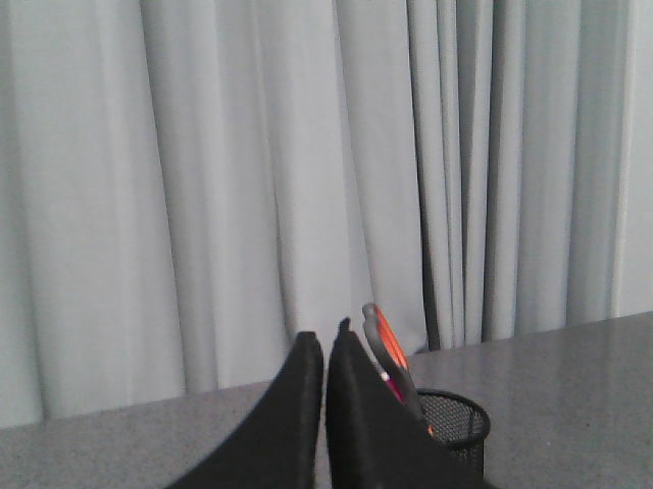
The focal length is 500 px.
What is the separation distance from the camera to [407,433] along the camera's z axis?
2.91 inches

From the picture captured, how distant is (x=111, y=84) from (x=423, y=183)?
436 mm

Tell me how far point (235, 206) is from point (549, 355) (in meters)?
0.51

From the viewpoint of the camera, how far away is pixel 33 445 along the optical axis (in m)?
0.53

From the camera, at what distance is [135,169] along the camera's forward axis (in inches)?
21.80

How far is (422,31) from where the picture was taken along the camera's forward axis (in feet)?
2.32

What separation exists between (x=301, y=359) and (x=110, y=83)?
537 mm

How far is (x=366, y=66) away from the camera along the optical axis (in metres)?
0.71

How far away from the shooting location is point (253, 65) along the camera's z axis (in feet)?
2.09

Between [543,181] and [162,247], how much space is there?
609 mm

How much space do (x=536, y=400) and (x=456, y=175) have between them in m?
0.32

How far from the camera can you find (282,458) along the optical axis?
0.217 feet

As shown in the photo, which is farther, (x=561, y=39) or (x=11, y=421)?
(x=561, y=39)

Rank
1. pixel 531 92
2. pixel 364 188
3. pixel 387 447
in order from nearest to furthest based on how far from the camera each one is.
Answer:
pixel 387 447 < pixel 364 188 < pixel 531 92

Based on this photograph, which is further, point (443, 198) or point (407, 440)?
point (443, 198)

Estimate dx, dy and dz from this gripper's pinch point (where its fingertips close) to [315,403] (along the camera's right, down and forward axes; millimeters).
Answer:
(-1, -3, -33)

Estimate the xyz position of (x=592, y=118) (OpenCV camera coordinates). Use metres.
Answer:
(0.448, -0.179, 0.858)

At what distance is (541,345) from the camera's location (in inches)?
30.81

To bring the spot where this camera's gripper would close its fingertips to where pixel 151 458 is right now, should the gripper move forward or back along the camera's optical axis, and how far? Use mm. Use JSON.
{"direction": "forward", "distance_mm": 389}

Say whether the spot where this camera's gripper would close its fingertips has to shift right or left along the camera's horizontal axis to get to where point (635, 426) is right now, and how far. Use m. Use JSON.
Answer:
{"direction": "right", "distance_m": 0.337}

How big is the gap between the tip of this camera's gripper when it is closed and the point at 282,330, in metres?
0.58

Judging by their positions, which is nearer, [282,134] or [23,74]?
[23,74]

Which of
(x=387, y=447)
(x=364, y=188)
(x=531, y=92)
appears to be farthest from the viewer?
(x=531, y=92)

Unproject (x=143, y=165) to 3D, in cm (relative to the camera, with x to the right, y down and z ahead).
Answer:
(-20.4, -6.5, 56.0)

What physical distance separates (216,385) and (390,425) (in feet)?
2.04

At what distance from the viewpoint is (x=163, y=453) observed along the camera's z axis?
51.3 centimetres

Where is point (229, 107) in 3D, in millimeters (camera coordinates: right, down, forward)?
(-117, -140, 604)
